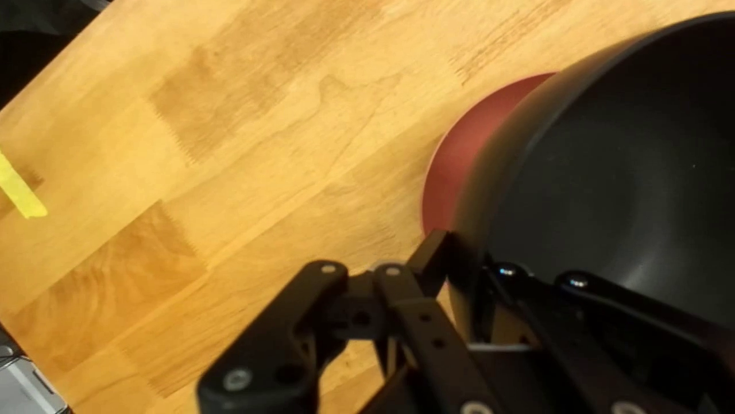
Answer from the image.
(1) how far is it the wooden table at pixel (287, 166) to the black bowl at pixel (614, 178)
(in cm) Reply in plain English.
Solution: Close to 24.1 cm.
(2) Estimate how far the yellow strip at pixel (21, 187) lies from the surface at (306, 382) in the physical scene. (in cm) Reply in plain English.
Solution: approx 43.9 cm
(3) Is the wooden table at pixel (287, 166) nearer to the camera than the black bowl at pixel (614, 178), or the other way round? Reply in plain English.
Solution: The black bowl, it seems.
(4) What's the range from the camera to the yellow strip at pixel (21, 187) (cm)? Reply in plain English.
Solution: Estimated at 39.2 cm.
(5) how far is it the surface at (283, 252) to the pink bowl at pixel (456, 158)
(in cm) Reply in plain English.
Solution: That's roughly 17.5 cm.
